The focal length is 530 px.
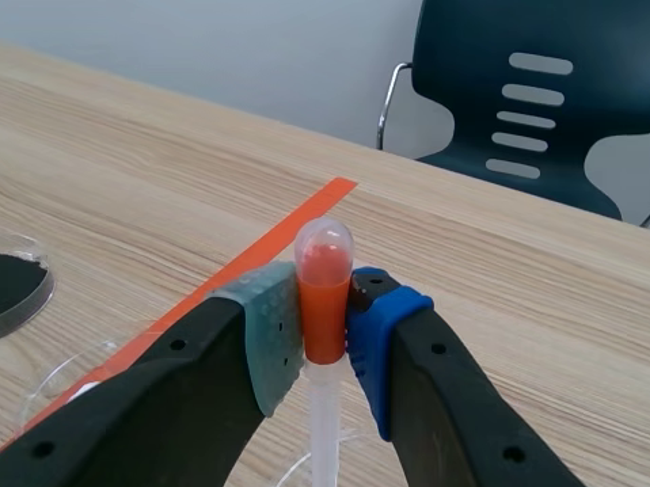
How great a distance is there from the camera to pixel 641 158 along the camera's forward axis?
49.25 inches

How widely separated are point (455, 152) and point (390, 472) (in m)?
0.930

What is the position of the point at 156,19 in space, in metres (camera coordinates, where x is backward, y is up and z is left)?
(-0.977, 0.391, 0.292)

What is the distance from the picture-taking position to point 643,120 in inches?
33.75

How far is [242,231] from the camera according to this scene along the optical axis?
36.5 centimetres

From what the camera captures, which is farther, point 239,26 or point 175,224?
point 239,26

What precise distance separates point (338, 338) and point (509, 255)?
10.52 inches

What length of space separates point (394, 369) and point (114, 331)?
0.233 m

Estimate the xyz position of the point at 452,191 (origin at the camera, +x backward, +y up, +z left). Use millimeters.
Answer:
(-416, 41, -101)

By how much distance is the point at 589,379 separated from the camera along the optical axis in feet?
0.867

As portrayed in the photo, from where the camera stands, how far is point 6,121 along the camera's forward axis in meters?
0.491

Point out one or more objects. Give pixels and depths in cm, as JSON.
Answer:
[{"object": "pipette", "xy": [323, 455], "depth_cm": 13.1}]

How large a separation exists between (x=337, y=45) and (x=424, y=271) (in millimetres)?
808

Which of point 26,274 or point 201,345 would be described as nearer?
point 201,345

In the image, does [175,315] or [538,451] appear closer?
[538,451]

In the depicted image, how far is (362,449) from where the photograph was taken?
23.0 centimetres

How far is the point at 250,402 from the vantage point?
9.8cm

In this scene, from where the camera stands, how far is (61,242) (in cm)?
35.2
